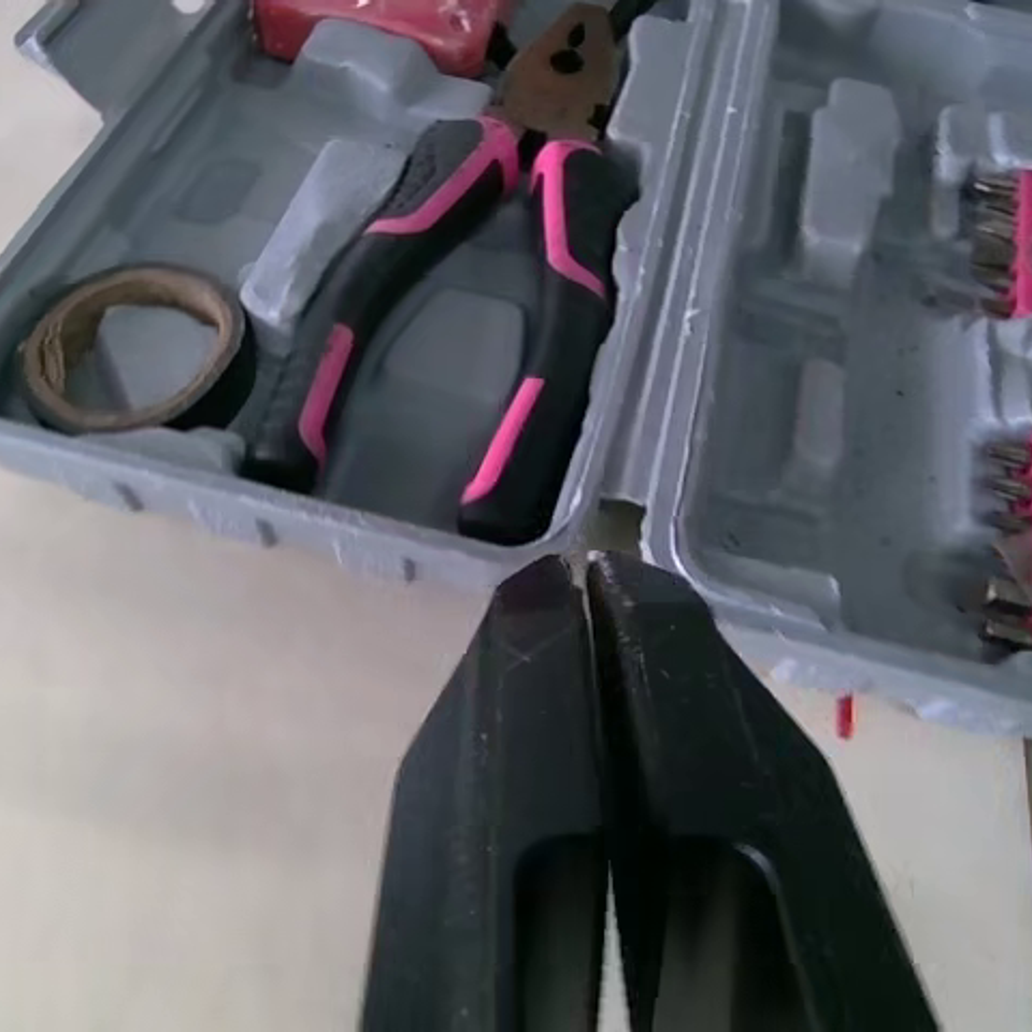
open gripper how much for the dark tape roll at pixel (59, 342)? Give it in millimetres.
roughly 43 millimetres
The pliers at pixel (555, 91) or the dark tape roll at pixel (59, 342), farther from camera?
That would be the pliers.
